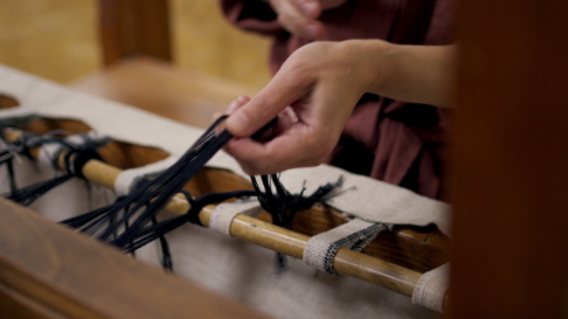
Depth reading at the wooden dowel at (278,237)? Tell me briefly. Close to 89.0 cm.
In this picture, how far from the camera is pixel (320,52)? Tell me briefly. Around 85.6 cm.
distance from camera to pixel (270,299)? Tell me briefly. 98.6 cm from the camera.
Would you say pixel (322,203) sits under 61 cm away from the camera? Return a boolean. false
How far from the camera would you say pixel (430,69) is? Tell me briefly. Maybe 97.3 cm.
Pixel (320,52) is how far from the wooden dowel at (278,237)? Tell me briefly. I get 15.3 cm.
